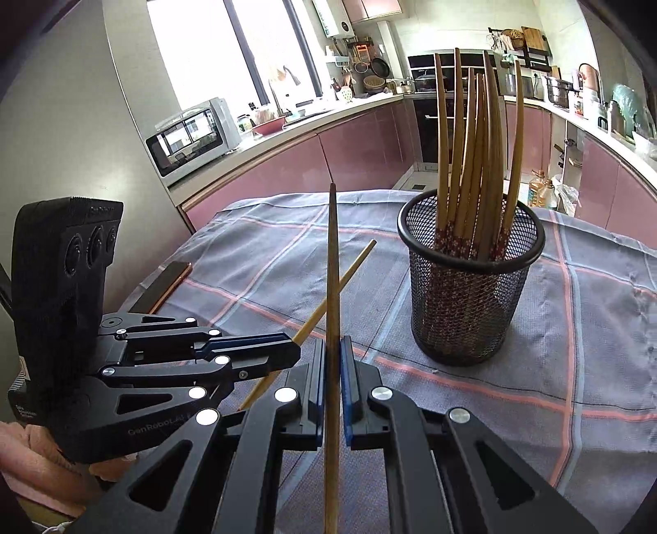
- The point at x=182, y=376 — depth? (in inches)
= 3.8
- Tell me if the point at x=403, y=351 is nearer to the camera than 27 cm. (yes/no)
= yes
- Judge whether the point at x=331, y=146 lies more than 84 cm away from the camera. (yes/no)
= yes
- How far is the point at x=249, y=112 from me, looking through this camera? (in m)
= 1.261
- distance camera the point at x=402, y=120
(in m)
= 1.784
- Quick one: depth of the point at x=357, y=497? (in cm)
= 11.3
